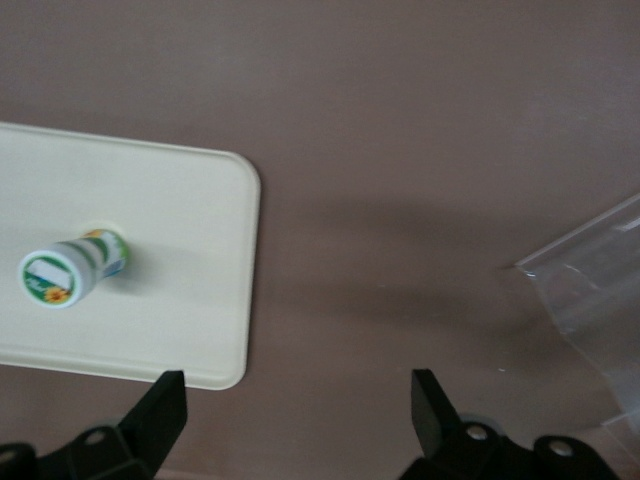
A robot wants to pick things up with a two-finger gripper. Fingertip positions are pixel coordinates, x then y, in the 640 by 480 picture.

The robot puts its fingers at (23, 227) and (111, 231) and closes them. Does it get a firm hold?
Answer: No

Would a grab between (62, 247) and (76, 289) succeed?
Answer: No

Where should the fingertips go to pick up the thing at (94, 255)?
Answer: [[48, 232], [96, 302]]

